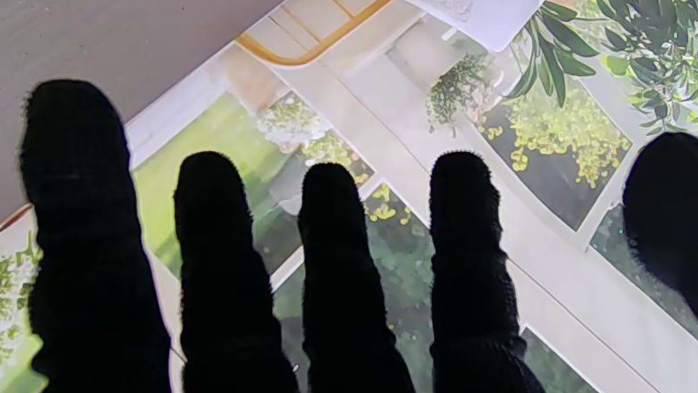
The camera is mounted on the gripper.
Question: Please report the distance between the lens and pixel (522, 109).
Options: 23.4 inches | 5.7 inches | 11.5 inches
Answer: 23.4 inches

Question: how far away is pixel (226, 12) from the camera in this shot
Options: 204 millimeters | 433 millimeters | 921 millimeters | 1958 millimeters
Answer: 433 millimeters

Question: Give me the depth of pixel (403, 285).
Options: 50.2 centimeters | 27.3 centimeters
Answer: 50.2 centimeters

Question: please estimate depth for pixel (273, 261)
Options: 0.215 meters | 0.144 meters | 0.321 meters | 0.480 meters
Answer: 0.480 meters

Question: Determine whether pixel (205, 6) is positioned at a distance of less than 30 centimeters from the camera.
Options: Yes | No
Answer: No

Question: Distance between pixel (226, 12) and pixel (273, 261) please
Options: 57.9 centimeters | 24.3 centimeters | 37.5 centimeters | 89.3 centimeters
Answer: 24.3 centimeters

